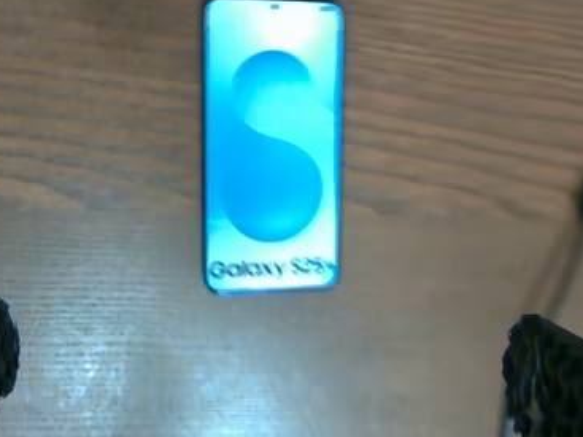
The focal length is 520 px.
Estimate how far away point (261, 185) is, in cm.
27.5
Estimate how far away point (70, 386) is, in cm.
27.4
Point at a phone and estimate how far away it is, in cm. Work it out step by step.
Pixel: (274, 46)
Edges: (204, 141), (340, 141)
Span in the image = 340 − 204 = 136 px
Real span ≈ 7.3 cm
Depth = focal length × real span / span in the image = 520 × 7.3 / 136 = 27.9 cm
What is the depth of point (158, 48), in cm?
26.8
